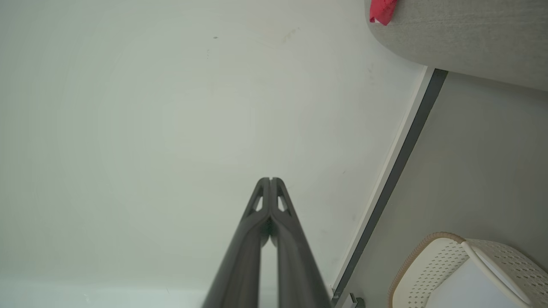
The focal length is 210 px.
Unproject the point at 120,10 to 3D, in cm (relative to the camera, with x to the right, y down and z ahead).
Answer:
(-32.4, -33.9, 42.3)

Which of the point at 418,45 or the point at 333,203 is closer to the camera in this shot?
the point at 418,45

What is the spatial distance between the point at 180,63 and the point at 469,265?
772 mm

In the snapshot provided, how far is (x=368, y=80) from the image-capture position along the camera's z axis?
53.2cm

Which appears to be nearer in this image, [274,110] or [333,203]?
[274,110]

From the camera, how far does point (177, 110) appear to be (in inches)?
21.39

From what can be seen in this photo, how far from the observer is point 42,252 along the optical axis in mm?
761

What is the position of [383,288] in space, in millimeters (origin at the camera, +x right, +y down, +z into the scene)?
(398, 427, 740)

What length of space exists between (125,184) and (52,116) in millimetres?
254

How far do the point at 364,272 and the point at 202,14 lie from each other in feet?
3.358

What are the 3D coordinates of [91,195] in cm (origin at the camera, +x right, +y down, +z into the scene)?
(-58.9, 8.1, 65.7)

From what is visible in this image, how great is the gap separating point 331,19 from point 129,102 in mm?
525

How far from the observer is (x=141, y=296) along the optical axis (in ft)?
3.179

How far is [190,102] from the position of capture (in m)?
0.536

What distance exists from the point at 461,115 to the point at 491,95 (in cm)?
7.5

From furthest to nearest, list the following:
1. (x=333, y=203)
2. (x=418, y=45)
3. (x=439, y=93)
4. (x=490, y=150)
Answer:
(x=333, y=203)
(x=439, y=93)
(x=490, y=150)
(x=418, y=45)

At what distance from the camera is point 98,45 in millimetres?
453

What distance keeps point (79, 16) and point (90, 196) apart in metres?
0.511

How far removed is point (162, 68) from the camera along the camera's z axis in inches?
19.29

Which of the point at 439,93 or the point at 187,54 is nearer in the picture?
the point at 187,54

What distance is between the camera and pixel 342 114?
22.62 inches

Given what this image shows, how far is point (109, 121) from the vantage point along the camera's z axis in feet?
1.784

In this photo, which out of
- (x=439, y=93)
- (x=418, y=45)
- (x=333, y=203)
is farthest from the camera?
(x=333, y=203)
